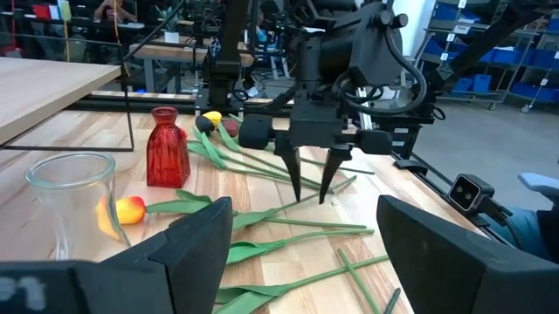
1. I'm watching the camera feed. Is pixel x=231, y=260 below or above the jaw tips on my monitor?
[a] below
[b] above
a
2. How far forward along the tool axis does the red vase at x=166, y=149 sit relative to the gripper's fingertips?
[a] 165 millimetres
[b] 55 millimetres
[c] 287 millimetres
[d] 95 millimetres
c
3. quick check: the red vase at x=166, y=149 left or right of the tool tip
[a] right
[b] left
b
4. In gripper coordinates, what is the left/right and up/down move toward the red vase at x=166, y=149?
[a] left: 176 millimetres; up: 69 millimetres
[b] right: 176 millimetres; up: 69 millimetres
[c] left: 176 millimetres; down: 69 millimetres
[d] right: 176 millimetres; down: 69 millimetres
c
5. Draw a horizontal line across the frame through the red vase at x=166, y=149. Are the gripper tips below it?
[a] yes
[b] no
a
